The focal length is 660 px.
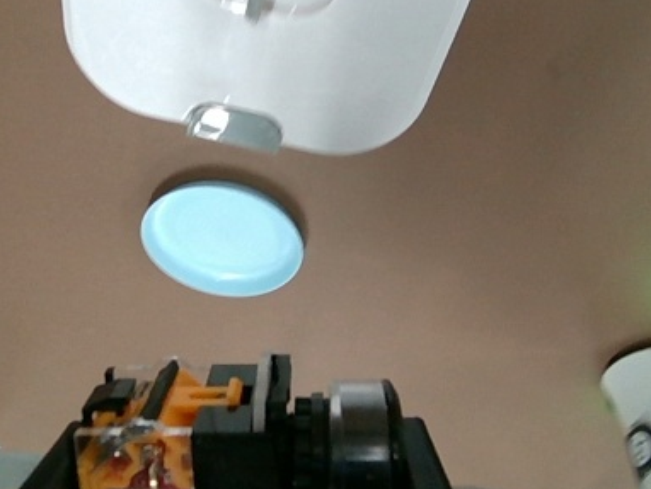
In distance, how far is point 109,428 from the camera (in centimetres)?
13.1

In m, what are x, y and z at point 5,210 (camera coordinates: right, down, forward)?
(-0.382, -0.041, 0.764)

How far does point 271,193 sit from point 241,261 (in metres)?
0.124

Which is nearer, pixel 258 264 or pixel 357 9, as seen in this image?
pixel 357 9

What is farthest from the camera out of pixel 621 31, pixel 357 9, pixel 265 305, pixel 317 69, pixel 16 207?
pixel 265 305

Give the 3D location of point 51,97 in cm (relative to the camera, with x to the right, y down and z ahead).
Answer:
(-27.2, -14.6, 63.3)

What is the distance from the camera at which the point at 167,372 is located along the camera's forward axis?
149 mm

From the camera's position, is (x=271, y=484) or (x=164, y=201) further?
(x=164, y=201)

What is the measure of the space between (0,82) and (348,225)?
0.389m

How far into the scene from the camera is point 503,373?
93.6cm

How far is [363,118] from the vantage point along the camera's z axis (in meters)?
0.439

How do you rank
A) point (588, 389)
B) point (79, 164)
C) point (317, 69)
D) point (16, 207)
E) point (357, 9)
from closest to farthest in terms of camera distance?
point (357, 9), point (317, 69), point (79, 164), point (16, 207), point (588, 389)

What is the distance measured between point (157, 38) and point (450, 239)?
436 millimetres

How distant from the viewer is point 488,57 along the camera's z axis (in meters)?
0.568

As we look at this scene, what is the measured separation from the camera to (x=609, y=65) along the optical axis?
1.859ft

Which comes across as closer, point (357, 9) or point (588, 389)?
point (357, 9)

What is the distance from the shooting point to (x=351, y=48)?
0.399m

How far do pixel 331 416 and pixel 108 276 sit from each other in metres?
0.759

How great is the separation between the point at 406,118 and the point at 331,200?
27.9cm

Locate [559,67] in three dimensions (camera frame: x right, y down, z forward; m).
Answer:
(0.202, -0.154, 0.571)

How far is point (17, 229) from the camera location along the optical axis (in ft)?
2.580

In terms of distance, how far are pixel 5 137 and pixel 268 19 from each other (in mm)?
422

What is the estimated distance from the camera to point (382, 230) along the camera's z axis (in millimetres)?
739
